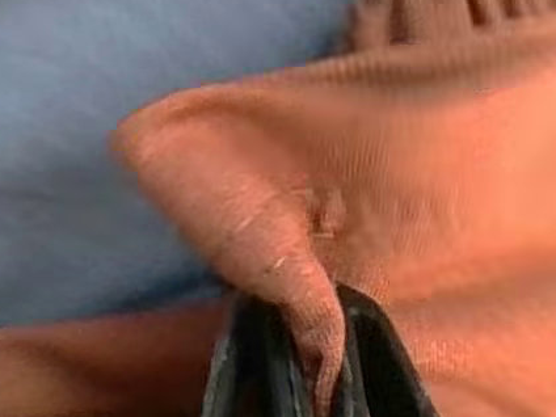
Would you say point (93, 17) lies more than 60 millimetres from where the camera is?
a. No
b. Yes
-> b
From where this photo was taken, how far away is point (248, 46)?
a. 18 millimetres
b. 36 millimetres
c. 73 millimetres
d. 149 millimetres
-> d
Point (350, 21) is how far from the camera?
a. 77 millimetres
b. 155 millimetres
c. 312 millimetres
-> b
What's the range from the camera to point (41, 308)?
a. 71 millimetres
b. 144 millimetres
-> b
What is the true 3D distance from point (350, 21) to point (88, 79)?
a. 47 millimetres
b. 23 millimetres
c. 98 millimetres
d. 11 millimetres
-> a
